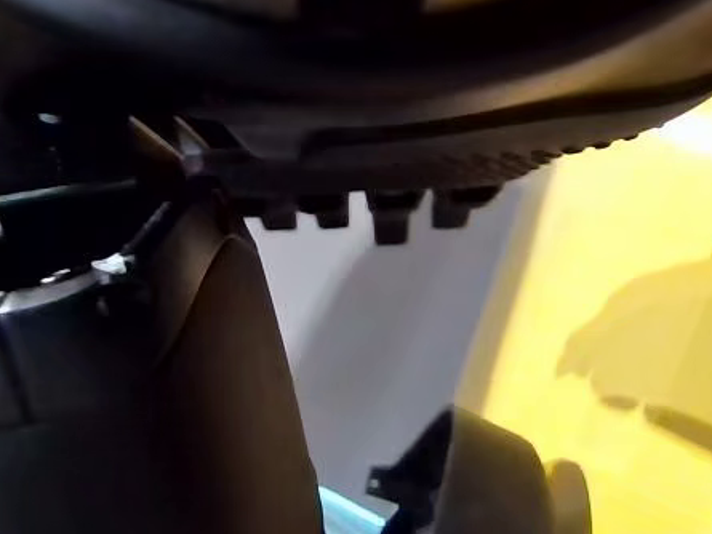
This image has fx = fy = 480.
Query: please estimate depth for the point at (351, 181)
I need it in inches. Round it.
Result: About 3in.
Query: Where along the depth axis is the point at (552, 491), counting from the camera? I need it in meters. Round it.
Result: About 0.17m.
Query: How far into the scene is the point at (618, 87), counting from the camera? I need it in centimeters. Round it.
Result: About 7cm.
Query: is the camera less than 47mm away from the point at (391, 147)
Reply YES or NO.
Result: NO.
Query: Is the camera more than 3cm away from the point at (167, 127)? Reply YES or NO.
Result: YES.
